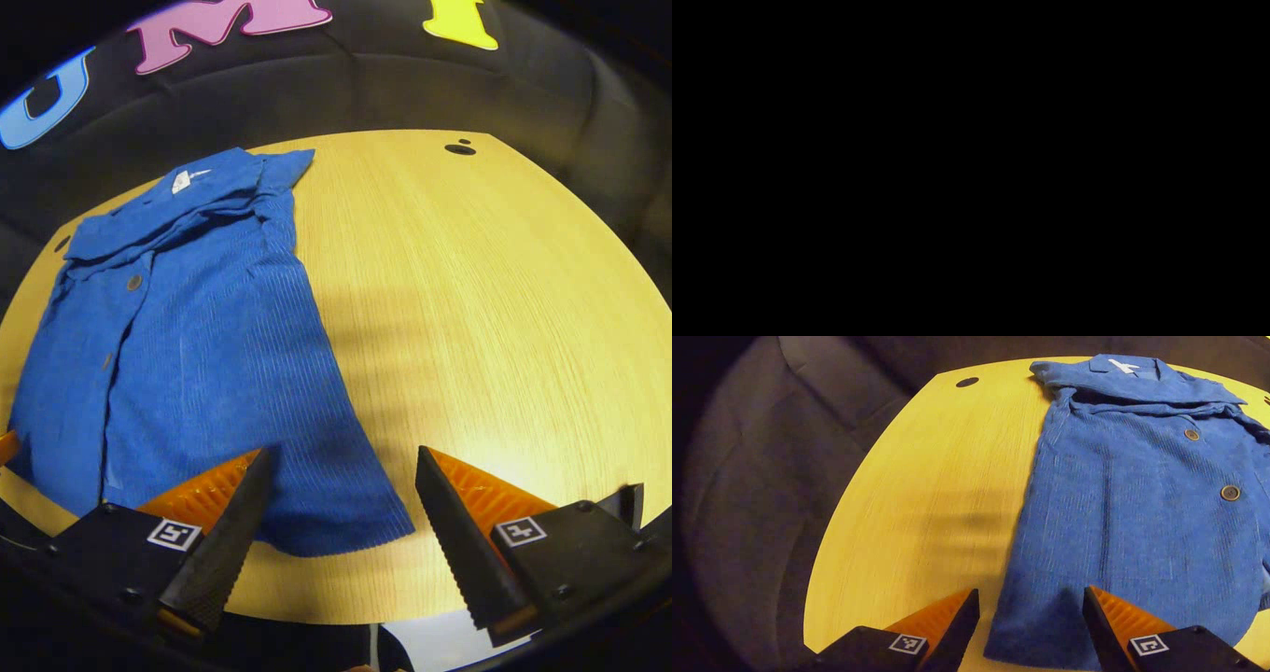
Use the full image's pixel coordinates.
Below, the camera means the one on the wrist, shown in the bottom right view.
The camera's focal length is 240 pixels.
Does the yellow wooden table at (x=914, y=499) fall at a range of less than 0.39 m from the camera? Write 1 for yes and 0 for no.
1

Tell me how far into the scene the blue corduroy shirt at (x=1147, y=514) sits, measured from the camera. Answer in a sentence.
The blue corduroy shirt at (x=1147, y=514) is at a depth of 0.172 m.

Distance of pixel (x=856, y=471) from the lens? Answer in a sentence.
Seen from the camera, pixel (x=856, y=471) lies at a depth of 0.758 m.

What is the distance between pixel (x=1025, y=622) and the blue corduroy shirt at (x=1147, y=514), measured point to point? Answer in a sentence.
The 3D distance between pixel (x=1025, y=622) and the blue corduroy shirt at (x=1147, y=514) comes to 0.159 m.

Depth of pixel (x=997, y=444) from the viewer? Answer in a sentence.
Looking through the camera, pixel (x=997, y=444) is about 0.304 m away.

